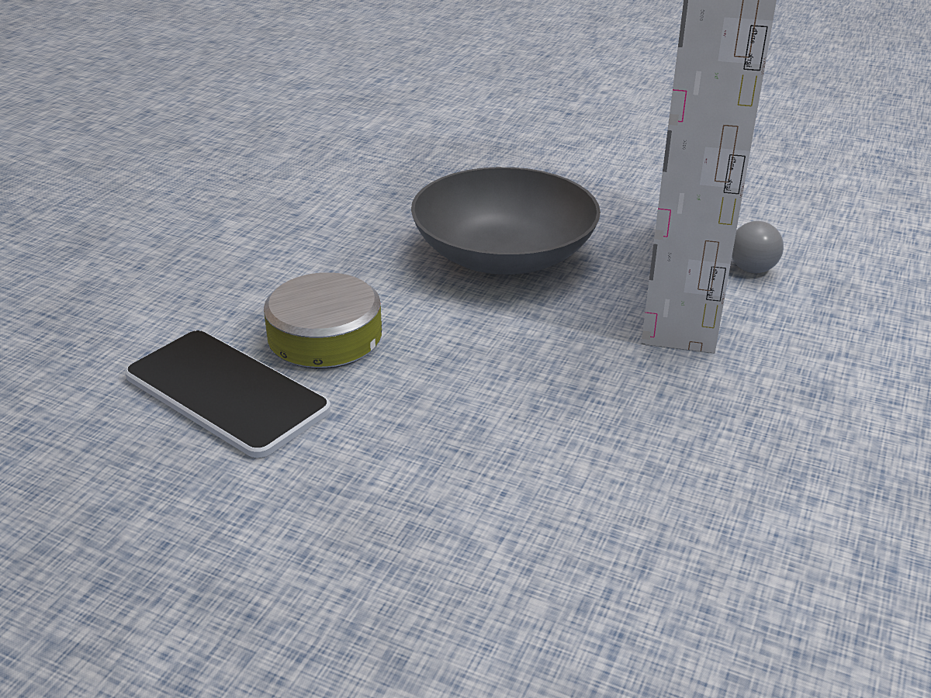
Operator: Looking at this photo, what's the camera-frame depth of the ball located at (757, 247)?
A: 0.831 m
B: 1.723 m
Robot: A
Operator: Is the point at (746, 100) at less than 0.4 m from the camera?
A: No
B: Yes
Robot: A
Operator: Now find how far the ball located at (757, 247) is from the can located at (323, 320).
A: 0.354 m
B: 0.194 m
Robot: A
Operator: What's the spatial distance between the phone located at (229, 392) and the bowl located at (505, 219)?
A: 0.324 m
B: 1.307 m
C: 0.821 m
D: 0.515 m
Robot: A
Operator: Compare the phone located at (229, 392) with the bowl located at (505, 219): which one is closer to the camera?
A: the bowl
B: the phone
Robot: B
